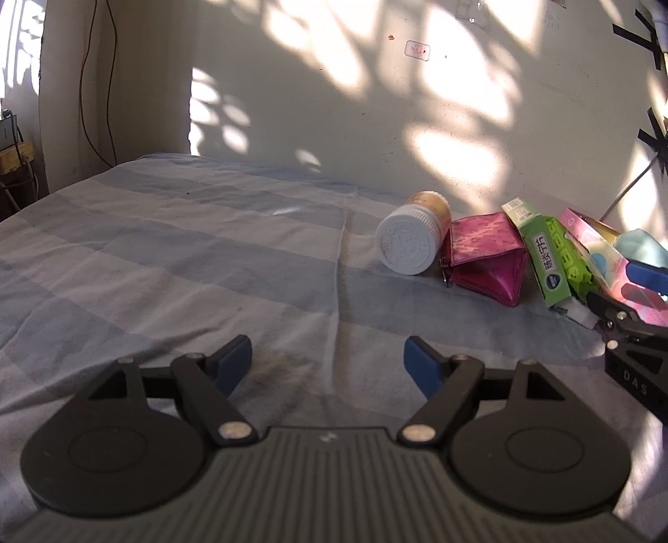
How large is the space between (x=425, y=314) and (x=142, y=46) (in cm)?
58.4

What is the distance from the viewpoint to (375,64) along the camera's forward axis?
1.147ft

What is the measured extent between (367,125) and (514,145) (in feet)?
0.718

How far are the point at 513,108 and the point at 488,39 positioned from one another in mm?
105

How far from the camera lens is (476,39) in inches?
11.71

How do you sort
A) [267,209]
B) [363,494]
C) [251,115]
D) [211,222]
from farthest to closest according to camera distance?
[251,115], [267,209], [211,222], [363,494]

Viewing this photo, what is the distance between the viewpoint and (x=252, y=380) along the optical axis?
0.141m

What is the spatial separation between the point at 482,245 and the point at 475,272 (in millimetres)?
23

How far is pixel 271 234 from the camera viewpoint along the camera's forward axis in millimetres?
265

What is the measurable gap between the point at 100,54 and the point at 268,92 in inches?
14.56

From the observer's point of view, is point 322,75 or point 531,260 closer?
point 531,260

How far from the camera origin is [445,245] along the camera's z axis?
260mm

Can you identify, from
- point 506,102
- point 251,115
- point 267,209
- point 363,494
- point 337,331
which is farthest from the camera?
point 251,115

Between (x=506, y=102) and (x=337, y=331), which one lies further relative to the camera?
(x=506, y=102)

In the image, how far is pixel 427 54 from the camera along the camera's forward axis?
0.327 metres

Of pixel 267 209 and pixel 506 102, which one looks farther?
pixel 506 102

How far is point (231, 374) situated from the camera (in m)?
0.114

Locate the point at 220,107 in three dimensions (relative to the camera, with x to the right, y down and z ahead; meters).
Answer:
(-0.164, -0.249, 0.415)

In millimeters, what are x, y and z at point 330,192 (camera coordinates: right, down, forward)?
(5, -96, 382)

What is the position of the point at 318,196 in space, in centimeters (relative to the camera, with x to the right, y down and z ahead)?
(-0.9, -8.5, 36.2)

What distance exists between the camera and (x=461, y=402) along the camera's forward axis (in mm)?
71

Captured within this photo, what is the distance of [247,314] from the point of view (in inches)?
7.07

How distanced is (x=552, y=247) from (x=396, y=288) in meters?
0.136
